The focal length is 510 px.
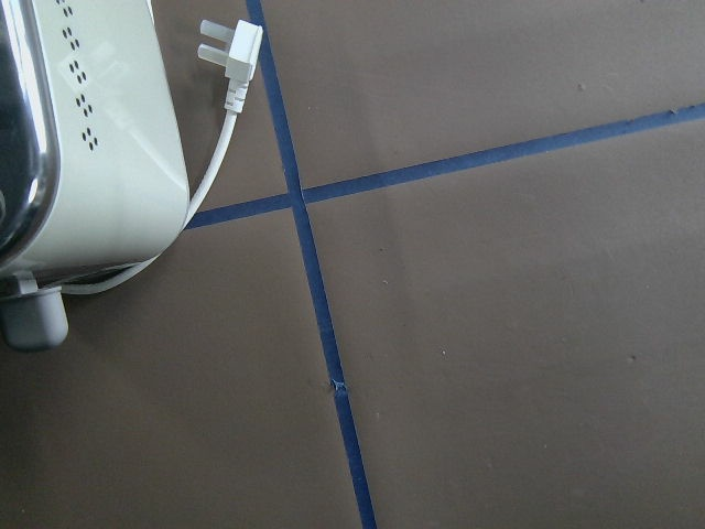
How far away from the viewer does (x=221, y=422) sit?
1.180ft

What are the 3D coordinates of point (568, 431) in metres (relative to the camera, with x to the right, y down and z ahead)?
(0.153, 0.116, 0.362)

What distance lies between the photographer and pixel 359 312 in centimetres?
35.8

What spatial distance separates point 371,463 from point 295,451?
54mm

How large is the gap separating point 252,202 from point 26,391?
20.7 centimetres

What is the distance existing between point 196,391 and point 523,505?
245 millimetres

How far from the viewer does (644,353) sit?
0.361 metres

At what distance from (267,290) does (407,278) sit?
0.321ft

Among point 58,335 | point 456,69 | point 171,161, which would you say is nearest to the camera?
point 58,335

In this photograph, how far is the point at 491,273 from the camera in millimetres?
358

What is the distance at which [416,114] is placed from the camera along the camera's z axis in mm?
353

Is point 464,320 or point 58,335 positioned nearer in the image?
point 58,335

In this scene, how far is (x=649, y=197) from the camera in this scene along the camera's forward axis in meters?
0.356

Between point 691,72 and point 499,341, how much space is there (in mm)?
229

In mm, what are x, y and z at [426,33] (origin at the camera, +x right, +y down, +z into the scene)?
(50, -160, 350)

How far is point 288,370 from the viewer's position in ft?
1.177

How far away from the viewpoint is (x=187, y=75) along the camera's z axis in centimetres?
34.9

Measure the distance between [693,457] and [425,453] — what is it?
0.630 feet

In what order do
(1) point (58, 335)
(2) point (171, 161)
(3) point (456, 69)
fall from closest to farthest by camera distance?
1. (1) point (58, 335)
2. (2) point (171, 161)
3. (3) point (456, 69)

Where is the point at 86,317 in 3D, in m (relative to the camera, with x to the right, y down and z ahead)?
(-0.185, 0.035, 0.356)

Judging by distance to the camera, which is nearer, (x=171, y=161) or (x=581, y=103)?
(x=171, y=161)

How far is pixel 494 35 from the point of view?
35.1 centimetres
